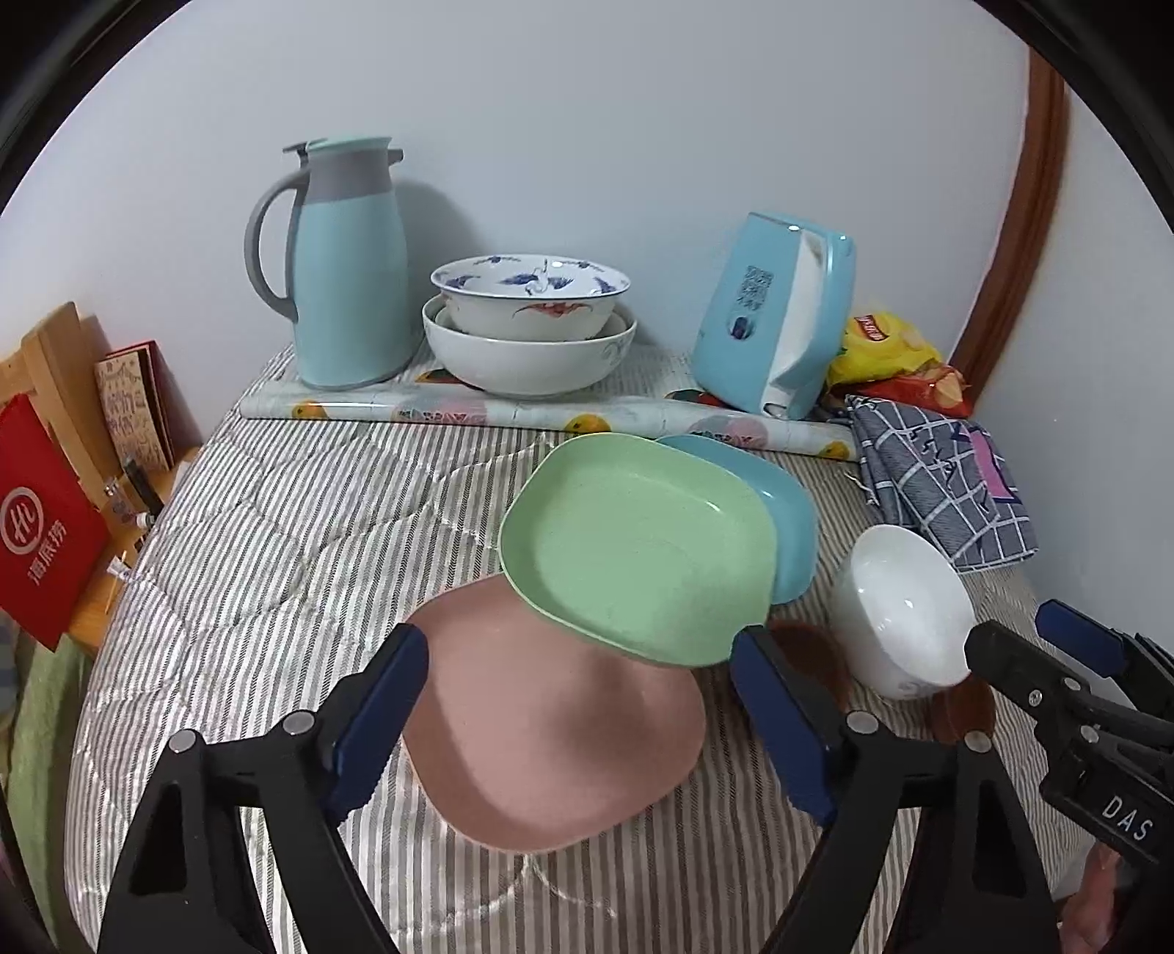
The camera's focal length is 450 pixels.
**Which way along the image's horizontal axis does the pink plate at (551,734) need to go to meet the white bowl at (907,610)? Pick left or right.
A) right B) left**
A

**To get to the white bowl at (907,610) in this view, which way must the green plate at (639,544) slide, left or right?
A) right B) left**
A

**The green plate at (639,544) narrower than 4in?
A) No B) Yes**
A

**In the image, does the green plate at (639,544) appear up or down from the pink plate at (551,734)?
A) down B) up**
B

